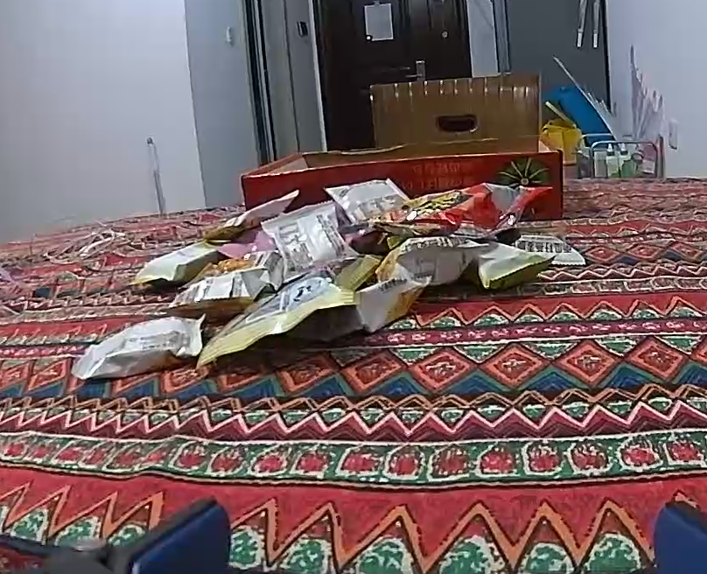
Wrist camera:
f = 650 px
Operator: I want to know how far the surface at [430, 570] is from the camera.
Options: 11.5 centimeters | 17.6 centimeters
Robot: 17.6 centimeters
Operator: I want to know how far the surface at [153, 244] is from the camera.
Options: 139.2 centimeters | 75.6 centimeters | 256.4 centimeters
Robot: 75.6 centimeters
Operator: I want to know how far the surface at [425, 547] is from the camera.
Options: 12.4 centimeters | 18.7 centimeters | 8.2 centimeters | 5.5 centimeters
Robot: 18.7 centimeters
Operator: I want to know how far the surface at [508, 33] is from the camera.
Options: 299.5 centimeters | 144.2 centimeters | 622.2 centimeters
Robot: 299.5 centimeters
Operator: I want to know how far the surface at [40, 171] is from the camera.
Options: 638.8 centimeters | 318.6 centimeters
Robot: 318.6 centimeters
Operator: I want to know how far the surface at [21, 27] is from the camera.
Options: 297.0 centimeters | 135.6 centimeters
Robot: 297.0 centimeters
